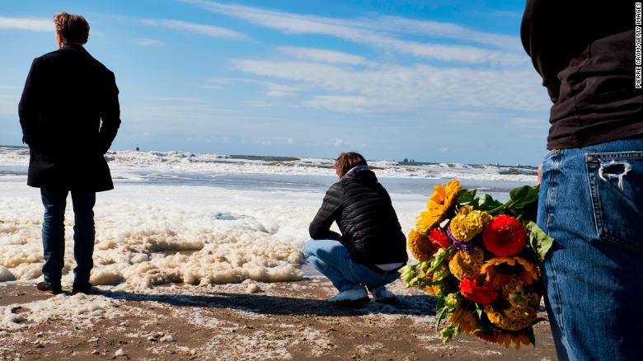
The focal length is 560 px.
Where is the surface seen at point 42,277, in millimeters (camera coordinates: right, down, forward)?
(-2557, 888, 5125)

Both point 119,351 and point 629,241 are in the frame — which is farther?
point 119,351

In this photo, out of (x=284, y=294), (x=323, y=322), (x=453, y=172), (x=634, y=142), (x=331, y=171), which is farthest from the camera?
(x=453, y=172)

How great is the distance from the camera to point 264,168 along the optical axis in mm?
33094

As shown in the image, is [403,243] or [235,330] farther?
[403,243]

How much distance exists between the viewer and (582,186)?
1403 mm

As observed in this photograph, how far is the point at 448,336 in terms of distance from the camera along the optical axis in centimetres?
189

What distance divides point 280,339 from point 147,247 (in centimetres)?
321

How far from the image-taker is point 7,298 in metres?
4.45

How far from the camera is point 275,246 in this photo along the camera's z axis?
657cm

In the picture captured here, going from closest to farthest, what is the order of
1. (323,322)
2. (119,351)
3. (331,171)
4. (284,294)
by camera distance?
(119,351), (323,322), (284,294), (331,171)

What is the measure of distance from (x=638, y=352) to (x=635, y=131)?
0.55 metres

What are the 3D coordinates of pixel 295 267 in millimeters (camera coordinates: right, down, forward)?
(-282, 943, 6066)

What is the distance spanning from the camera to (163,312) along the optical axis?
424 centimetres

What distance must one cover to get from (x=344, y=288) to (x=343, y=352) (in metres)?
1.14

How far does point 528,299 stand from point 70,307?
360 cm

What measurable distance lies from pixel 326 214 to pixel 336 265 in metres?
0.44

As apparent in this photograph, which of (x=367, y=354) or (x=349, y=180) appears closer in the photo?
(x=367, y=354)

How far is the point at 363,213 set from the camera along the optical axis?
14.8ft

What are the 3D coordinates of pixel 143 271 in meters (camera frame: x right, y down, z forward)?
(-1.69, 0.87, 5.33)

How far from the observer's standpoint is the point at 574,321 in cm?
146

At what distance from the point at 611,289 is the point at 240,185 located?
16982 mm

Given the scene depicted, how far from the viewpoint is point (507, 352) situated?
3.59 metres
